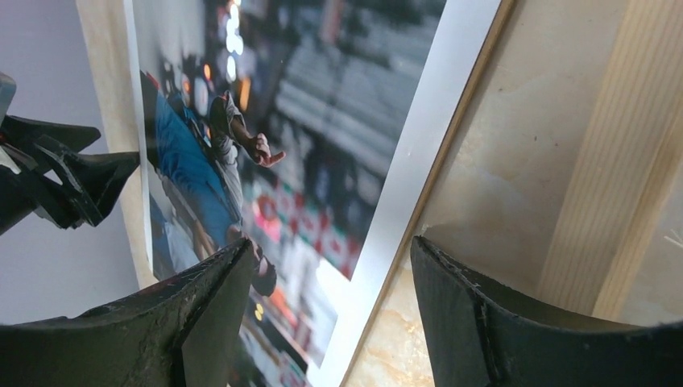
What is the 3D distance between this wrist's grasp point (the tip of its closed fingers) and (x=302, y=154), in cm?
5.7

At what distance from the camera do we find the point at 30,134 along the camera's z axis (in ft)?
0.968

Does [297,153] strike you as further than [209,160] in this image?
No

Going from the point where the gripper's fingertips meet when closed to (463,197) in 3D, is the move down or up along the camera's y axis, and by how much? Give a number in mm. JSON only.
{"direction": "up", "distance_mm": 20}

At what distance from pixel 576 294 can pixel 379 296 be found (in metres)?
0.086

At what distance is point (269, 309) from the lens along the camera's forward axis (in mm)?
252

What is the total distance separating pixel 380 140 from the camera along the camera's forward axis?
0.488 feet

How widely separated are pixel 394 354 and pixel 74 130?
36.3 centimetres

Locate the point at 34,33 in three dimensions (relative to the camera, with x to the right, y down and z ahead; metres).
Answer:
(-0.372, -0.196, 0.417)

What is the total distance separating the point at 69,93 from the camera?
0.455 metres

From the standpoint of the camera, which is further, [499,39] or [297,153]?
[297,153]

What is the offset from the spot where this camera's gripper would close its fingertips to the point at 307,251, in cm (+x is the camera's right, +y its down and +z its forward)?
(-1.6, 1.2, 5.4)

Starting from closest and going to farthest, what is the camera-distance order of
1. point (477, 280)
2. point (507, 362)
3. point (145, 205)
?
point (507, 362), point (477, 280), point (145, 205)

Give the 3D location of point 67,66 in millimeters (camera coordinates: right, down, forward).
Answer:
(-356, -167, 445)

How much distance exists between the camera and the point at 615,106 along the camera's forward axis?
93mm

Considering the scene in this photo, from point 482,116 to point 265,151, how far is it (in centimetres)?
12.7

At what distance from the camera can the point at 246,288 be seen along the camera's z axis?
0.447 feet

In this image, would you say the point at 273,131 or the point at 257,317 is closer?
the point at 273,131

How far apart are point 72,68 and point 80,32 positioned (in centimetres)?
4.8

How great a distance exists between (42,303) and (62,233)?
0.356 ft

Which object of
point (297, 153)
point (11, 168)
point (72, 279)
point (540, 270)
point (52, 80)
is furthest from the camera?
point (72, 279)

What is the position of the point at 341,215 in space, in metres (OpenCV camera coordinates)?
(0.000, 0.010, 0.176)

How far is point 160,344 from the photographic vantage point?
0.071 meters

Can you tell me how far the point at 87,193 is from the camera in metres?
0.290

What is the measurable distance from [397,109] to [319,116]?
4.5 cm

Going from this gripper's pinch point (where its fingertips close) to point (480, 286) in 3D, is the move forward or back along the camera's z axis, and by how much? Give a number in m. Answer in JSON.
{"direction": "back", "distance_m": 0.057}

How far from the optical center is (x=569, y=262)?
4.35 inches
